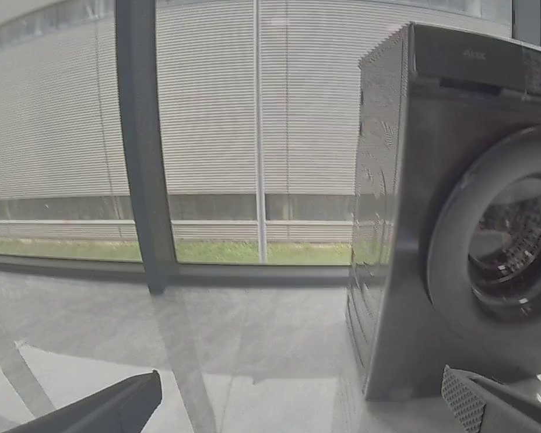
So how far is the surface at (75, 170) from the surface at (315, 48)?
about 113.5cm

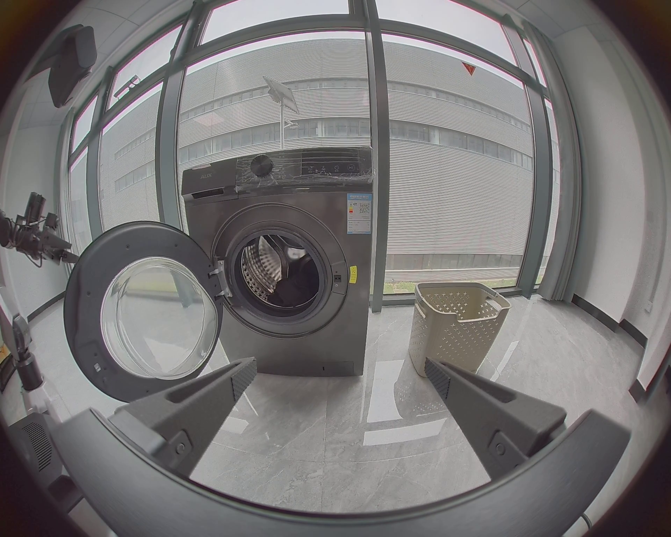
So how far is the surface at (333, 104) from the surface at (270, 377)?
about 152.0cm

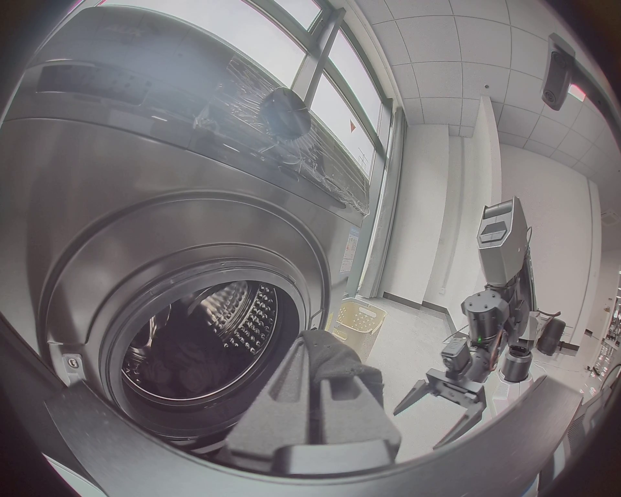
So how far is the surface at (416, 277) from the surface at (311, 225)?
about 234.3cm

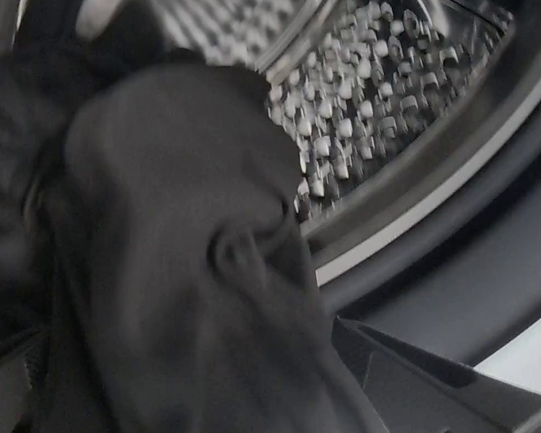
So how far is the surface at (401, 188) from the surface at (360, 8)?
about 21.4cm

